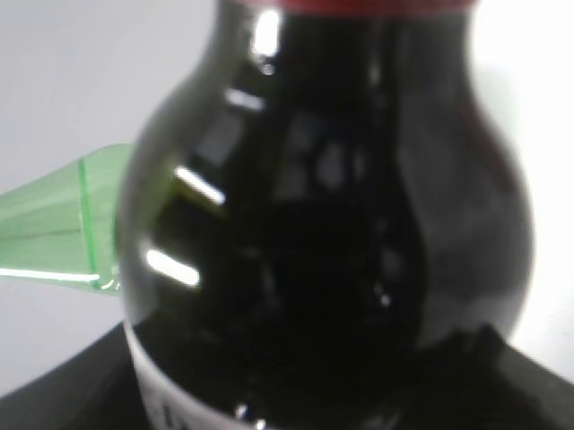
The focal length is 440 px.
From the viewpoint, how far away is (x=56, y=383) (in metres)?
0.073

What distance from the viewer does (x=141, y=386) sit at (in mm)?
86

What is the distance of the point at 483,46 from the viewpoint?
19.5cm

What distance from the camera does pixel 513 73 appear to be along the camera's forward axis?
183 millimetres

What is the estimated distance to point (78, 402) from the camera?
67 mm

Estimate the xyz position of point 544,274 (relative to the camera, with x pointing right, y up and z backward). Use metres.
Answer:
(0.102, -0.029, -0.177)

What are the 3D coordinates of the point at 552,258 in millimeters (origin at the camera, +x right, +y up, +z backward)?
(103, -22, -174)

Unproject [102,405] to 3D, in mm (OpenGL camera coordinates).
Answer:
(-29, -32, -69)

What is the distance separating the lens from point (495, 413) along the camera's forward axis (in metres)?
0.072

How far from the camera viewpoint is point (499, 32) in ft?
0.613

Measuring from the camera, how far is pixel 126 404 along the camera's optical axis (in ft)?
0.257

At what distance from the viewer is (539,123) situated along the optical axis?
174mm
